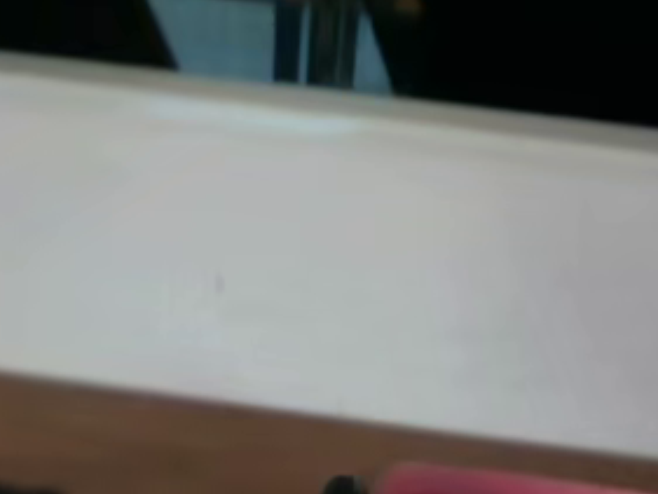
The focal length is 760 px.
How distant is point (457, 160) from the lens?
71.0 centimetres

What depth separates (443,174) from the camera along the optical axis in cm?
71.9

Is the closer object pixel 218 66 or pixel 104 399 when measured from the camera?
pixel 218 66

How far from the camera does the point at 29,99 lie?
74.5 centimetres

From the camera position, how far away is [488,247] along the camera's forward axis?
29.65 inches

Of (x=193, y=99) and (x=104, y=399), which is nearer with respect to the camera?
(x=193, y=99)

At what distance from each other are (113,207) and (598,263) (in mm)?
494

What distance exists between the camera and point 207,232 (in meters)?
0.792

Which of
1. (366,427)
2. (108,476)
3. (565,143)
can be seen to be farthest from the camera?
(366,427)

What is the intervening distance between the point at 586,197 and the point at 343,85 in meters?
0.259

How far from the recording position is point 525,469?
0.841m

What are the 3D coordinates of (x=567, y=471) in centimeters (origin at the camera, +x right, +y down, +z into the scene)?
(27.0, 25.4, 84.3)

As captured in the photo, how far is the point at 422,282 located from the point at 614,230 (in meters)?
0.198

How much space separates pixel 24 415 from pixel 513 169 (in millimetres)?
601

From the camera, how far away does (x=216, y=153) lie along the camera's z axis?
29.29 inches

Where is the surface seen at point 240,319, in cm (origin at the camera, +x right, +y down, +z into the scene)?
(-9.6, 7.9, 84.5)

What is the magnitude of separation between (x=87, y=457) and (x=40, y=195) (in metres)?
0.282

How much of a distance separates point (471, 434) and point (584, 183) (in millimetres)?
340

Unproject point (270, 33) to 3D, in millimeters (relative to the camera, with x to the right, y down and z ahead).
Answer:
(-55, -204, 732)

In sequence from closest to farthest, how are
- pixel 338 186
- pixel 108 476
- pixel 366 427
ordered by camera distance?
1. pixel 338 186
2. pixel 108 476
3. pixel 366 427

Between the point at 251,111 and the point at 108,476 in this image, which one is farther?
the point at 108,476

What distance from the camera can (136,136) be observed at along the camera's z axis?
0.748 metres

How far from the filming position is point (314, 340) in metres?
0.845
